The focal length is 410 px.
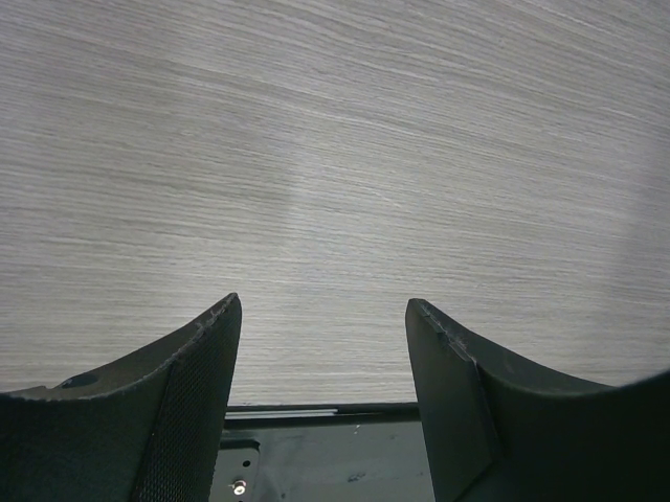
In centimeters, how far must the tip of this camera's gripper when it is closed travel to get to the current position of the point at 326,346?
18.1

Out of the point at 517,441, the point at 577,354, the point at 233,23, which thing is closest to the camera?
the point at 517,441

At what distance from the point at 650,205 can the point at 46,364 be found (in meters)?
0.515

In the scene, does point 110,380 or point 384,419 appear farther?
point 384,419

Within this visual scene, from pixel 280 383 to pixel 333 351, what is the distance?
0.157 feet

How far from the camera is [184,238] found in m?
0.263

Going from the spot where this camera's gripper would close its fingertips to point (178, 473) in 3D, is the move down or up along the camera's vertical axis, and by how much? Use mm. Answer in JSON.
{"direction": "down", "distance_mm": 28}

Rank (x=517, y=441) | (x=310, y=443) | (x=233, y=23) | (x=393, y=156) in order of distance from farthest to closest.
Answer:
(x=310, y=443)
(x=393, y=156)
(x=233, y=23)
(x=517, y=441)

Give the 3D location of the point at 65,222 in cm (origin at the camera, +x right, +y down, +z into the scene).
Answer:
(-15.9, -1.8, 23.8)

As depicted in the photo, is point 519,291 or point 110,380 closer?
point 110,380

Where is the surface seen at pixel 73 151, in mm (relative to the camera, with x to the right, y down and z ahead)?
(-147, -58, 229)

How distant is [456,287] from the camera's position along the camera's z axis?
1.128 ft

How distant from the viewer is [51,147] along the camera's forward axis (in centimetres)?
22.5

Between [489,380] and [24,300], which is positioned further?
[24,300]

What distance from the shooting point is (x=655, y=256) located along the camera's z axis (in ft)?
1.352

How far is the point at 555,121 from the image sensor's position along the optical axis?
0.325m

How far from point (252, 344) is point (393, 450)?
0.584ft

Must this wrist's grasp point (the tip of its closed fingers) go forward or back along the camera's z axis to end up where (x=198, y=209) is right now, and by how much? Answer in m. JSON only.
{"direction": "forward", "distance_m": 0.111}

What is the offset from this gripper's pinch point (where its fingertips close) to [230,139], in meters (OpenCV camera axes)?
(-0.062, -0.088, 0.104)

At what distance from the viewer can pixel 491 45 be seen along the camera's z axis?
288mm

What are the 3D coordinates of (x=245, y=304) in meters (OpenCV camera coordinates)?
(-0.064, 0.036, 0.290)

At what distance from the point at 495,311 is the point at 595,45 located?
227mm

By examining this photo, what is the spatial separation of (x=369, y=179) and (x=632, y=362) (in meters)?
0.392

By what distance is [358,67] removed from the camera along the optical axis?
264mm

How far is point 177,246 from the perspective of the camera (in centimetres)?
26.3

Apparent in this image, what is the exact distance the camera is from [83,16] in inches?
8.34

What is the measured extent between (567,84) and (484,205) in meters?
0.113
